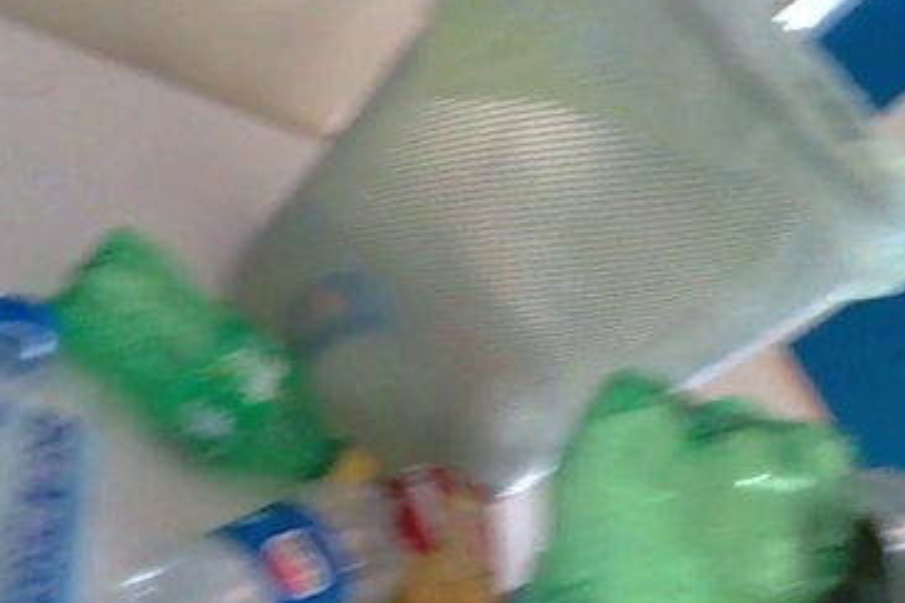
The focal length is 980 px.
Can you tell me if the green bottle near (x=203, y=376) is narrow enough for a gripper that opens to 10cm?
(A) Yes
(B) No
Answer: A
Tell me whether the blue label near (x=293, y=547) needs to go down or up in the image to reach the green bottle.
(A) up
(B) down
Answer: A
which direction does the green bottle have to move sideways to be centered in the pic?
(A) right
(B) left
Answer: A
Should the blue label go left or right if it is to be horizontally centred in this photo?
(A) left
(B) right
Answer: B
